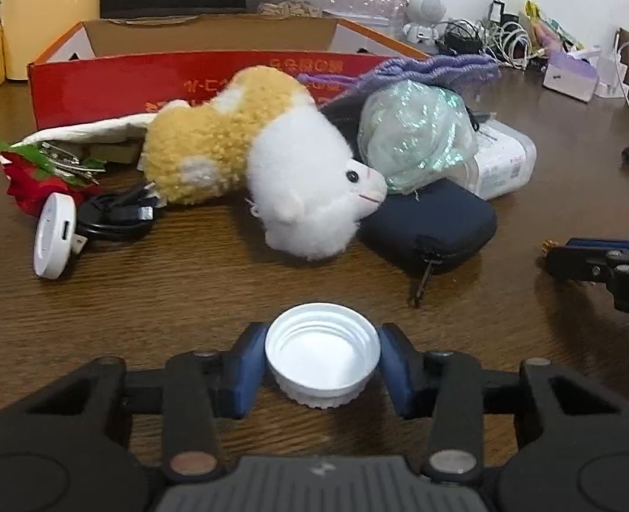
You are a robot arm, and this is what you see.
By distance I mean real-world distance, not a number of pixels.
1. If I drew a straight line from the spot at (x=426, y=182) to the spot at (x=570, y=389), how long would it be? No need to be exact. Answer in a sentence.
A string stretched from the spot at (x=426, y=182) to the spot at (x=570, y=389) would measure 0.16 meters.
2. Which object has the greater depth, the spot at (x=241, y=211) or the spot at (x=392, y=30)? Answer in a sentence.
Of the two, the spot at (x=241, y=211) and the spot at (x=392, y=30), the farther is the spot at (x=392, y=30).
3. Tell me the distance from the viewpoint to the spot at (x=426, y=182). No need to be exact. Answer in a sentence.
From where the picture was taken, the spot at (x=426, y=182) is about 0.22 meters away.
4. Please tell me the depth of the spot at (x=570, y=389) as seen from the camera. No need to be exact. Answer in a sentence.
The spot at (x=570, y=389) has a depth from the camera of 0.08 meters.
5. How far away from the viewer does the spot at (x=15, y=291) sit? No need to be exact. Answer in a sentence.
The depth at the spot at (x=15, y=291) is 0.18 meters.
